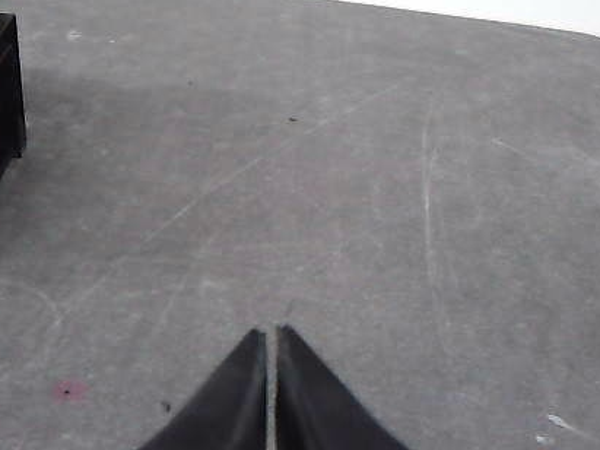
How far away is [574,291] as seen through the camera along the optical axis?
0.34 m

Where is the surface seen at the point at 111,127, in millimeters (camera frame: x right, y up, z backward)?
(-116, 60, -400)

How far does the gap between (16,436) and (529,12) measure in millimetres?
632

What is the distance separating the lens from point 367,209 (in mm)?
373

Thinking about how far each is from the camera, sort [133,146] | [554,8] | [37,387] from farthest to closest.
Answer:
[554,8] → [133,146] → [37,387]

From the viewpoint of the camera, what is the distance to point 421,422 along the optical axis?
261 millimetres

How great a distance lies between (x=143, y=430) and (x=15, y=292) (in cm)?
8.9

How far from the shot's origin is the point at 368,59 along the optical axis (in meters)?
0.56

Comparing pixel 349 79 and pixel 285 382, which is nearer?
pixel 285 382

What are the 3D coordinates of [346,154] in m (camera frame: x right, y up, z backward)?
(0.030, 0.045, -0.421)

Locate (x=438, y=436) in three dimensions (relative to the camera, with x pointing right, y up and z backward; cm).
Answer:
(5.2, -7.9, -25.7)

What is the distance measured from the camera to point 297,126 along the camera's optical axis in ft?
1.44

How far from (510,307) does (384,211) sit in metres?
0.09

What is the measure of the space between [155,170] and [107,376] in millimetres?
148

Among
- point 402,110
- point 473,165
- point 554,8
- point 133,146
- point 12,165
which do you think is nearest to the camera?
point 12,165

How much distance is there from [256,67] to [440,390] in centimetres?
31.5

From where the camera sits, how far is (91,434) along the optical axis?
232 mm

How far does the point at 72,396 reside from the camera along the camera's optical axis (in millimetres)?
243

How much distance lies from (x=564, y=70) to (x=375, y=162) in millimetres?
293

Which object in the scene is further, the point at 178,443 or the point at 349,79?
the point at 349,79

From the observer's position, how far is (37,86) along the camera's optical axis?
0.43 m

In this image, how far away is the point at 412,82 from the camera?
0.53 m

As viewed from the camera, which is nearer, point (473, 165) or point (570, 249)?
point (570, 249)
